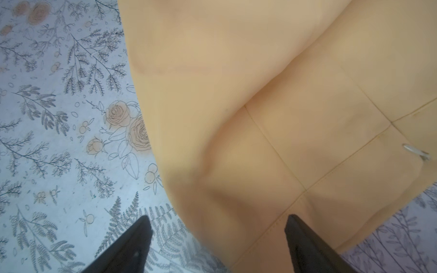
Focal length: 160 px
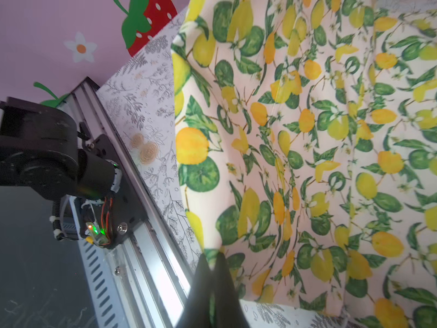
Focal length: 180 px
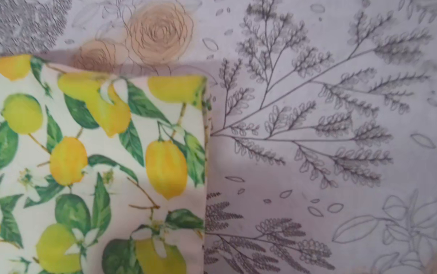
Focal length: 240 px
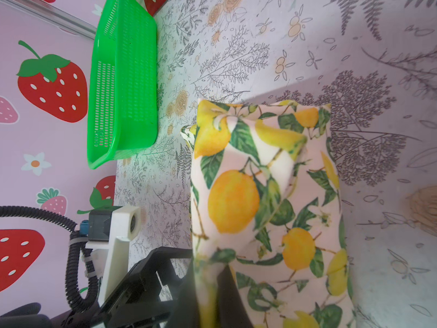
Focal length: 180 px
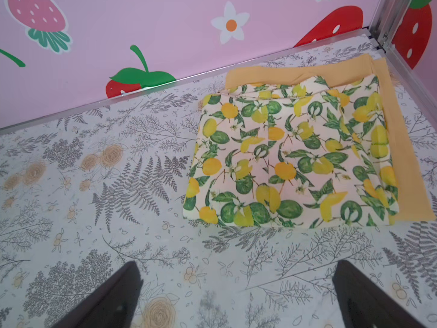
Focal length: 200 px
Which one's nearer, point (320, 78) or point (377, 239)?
Point (377, 239)
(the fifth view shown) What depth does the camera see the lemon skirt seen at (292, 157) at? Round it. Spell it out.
Twenty-three centimetres
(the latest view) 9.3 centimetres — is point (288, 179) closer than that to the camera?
Nope
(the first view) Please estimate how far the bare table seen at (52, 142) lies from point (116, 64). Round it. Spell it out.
Eleven centimetres
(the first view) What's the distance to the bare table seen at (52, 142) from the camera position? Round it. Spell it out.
Eighteen centimetres
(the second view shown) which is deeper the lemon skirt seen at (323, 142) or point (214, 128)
The lemon skirt seen at (323, 142)
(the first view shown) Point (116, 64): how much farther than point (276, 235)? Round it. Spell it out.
Seven centimetres
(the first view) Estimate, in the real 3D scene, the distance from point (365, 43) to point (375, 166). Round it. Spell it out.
Eleven centimetres
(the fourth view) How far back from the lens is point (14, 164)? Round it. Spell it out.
Forty-nine centimetres
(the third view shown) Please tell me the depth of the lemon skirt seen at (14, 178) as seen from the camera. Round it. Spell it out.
Eleven centimetres
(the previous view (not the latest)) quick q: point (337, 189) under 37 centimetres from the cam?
Yep
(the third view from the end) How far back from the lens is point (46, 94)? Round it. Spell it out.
Eleven centimetres
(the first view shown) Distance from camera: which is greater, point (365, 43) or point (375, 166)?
Point (365, 43)
